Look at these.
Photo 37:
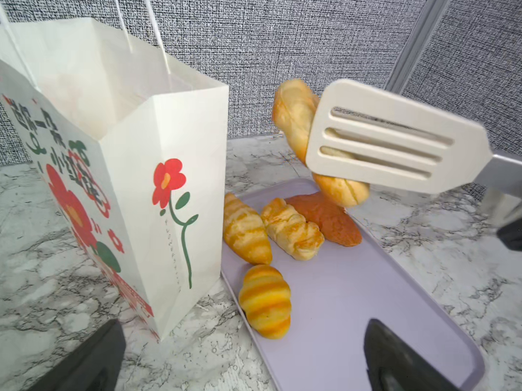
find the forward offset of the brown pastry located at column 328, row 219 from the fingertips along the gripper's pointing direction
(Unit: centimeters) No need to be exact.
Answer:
It's 29 centimetres.
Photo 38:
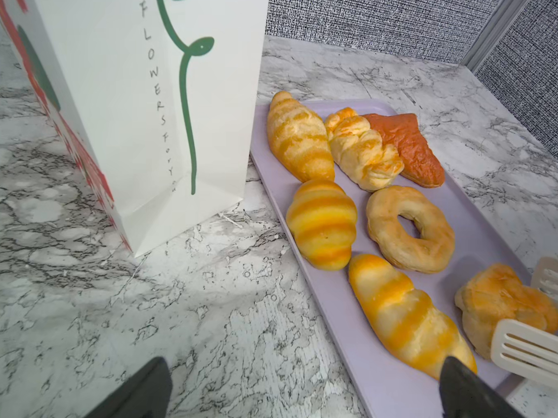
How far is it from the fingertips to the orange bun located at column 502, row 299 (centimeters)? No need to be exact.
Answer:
Around 25 centimetres, I'd say.
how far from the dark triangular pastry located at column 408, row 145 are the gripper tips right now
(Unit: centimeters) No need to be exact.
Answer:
The gap is 33 centimetres.
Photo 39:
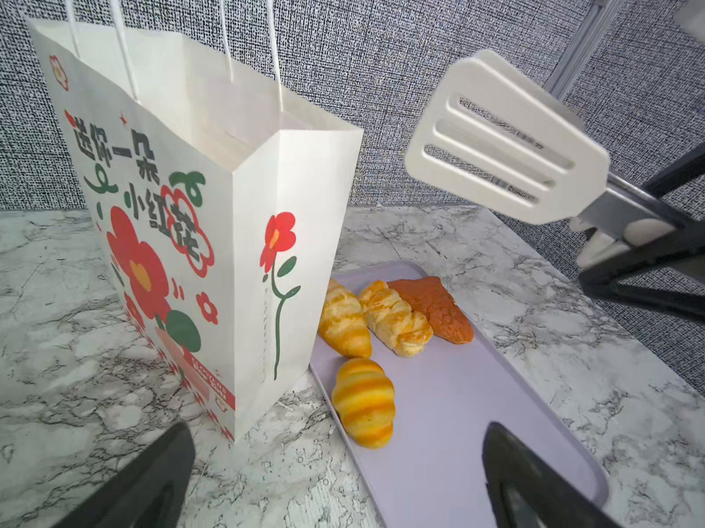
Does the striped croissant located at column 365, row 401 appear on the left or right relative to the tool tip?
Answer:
That's right.
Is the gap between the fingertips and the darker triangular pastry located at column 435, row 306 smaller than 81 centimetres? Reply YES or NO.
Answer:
YES
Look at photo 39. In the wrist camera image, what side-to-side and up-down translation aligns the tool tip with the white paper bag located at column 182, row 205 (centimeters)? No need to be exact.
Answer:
Needs 8 centimetres to the left and 5 centimetres up to point at the white paper bag located at column 182, row 205.
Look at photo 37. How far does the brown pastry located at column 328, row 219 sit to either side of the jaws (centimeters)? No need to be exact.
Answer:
Should be 15 centimetres to the right.
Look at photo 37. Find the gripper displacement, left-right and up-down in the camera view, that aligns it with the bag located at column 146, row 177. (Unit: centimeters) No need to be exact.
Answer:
6 centimetres to the left and 2 centimetres up, then it's aligned.
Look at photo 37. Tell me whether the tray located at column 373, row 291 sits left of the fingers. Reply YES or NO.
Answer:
NO
